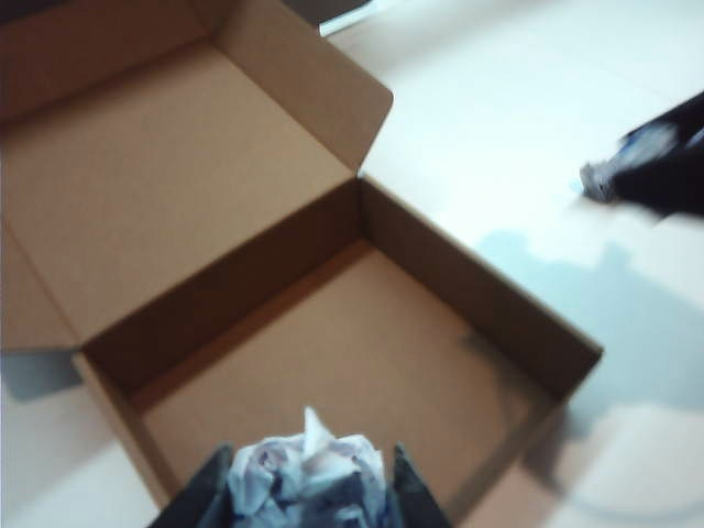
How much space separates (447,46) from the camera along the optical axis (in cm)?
55.1

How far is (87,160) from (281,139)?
0.128 m

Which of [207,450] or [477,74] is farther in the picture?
[477,74]

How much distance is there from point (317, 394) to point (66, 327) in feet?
0.471

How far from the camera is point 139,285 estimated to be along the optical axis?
11.30 inches

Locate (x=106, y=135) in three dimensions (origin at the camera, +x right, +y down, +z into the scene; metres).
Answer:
(-0.176, -0.089, 0.346)

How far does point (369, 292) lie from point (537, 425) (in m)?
0.137

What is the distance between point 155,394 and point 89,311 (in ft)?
0.222

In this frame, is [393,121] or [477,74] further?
[477,74]

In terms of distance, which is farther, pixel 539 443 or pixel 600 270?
pixel 600 270

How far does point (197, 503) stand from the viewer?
79mm

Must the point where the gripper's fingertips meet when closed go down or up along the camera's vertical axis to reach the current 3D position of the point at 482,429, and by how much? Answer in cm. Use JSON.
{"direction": "down", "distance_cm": 5.8}

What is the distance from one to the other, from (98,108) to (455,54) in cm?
36.1

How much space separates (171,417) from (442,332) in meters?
0.177

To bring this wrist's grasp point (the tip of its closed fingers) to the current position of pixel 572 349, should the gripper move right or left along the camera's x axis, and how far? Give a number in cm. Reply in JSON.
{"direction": "right", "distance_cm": 12.3}

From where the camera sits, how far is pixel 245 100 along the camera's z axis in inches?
14.72

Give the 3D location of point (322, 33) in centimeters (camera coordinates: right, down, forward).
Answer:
(-4.4, -26.4, 57.0)

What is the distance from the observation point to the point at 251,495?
0.094 m

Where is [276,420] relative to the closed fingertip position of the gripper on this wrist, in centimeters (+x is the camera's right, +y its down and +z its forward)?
(-4.1, 5.5, 20.2)

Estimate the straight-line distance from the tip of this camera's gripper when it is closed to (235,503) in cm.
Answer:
1.6

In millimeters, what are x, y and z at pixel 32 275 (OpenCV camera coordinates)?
(-186, 6, 284)

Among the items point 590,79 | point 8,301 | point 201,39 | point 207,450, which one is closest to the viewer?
point 8,301

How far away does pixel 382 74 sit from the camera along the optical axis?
1.708ft

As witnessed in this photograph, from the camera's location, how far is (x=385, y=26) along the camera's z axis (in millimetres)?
578

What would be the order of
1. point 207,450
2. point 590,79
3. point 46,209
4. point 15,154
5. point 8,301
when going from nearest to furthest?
point 8,301, point 207,450, point 46,209, point 15,154, point 590,79

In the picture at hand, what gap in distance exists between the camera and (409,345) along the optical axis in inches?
12.86

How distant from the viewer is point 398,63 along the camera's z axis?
0.532m
